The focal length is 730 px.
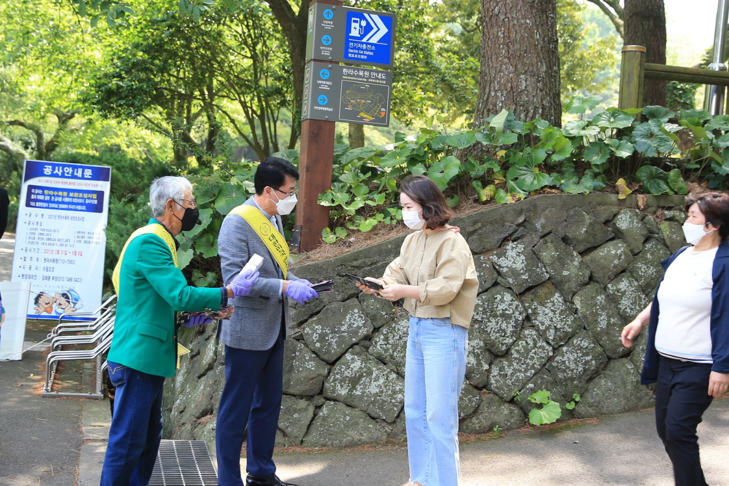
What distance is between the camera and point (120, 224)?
27.6ft

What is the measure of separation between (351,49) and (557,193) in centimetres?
208

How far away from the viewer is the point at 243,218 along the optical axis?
395cm

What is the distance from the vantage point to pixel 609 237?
6.06 metres

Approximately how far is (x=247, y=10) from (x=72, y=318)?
767cm

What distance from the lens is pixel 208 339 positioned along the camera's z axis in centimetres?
589

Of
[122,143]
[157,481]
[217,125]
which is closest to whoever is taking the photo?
[157,481]

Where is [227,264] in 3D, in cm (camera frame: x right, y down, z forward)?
(-74, 12, 388)

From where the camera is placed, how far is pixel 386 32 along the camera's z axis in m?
6.09

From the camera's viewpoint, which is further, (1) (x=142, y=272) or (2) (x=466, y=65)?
(2) (x=466, y=65)

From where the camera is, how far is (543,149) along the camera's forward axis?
623cm

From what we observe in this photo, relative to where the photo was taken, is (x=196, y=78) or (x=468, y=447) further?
(x=196, y=78)

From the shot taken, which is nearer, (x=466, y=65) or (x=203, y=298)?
(x=203, y=298)

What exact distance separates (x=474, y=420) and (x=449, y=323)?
1.77 m

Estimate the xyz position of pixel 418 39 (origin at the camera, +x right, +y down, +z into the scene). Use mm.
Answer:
(1140, -4283, 15294)

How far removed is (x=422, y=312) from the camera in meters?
3.88

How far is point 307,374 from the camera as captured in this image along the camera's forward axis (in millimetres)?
5209

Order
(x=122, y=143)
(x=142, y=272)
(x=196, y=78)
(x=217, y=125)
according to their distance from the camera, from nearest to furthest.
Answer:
(x=142, y=272) → (x=217, y=125) → (x=196, y=78) → (x=122, y=143)

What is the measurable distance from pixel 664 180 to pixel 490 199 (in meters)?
1.62

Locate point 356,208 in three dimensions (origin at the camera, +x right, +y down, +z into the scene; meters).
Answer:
(-0.07, -0.29, 6.01)

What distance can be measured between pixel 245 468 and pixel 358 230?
230 cm

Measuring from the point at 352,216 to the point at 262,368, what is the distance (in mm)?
2356

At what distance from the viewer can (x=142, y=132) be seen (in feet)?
84.6
